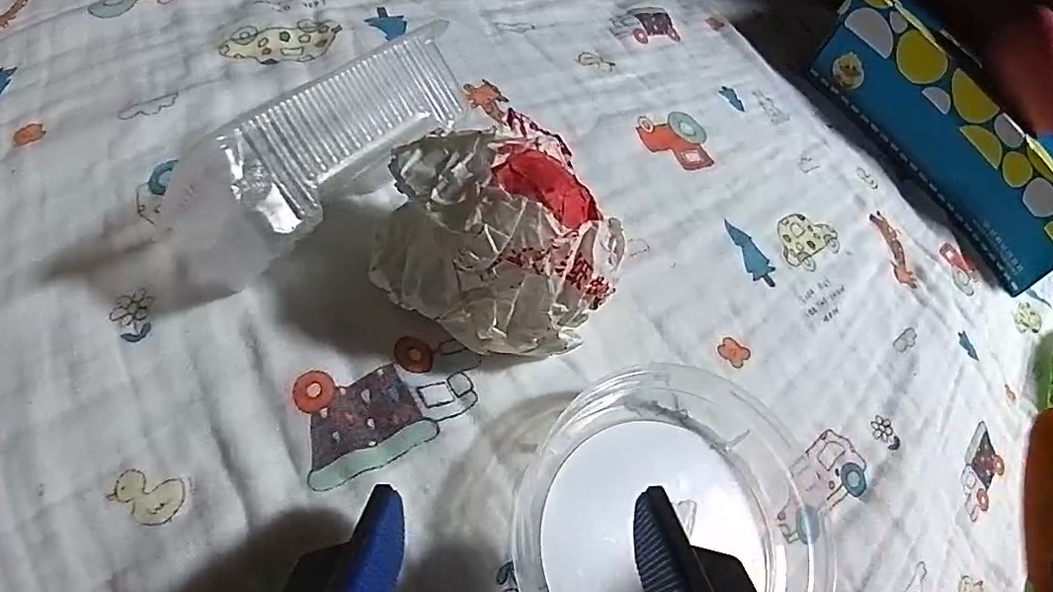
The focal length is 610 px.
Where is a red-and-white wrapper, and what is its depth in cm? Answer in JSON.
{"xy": [502, 244], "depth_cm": 12.7}
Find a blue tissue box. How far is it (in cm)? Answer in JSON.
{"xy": [1012, 186], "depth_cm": 27.5}
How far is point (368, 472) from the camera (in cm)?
13.9
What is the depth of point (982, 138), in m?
0.275
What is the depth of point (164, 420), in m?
0.127
